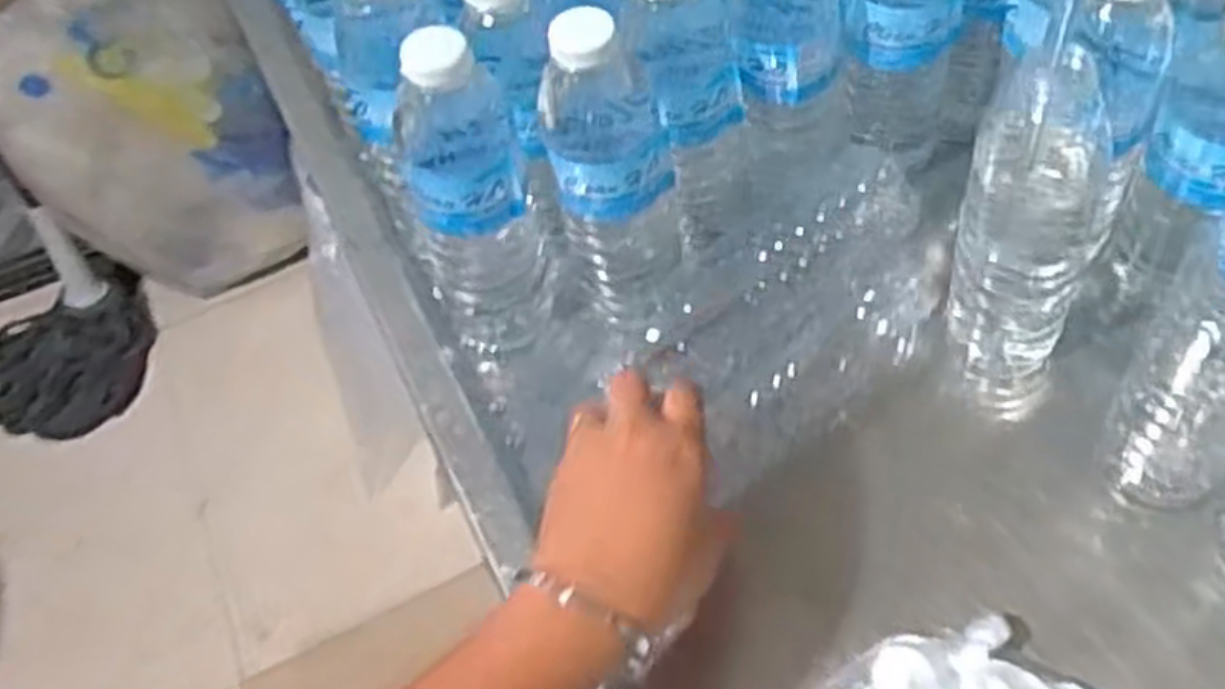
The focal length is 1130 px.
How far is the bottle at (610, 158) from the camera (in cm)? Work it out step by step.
Edge pixels: (578, 5), (653, 345)
Actual size ≈ 18.4 cm
Size in pixels = sqrt((653 - 578)^2 + (345 - 5)^2) = 348 px
Distance from the camera = focal length * actual size / size in pixels = 1130 * 18.4 / 348 = 59.7 cm
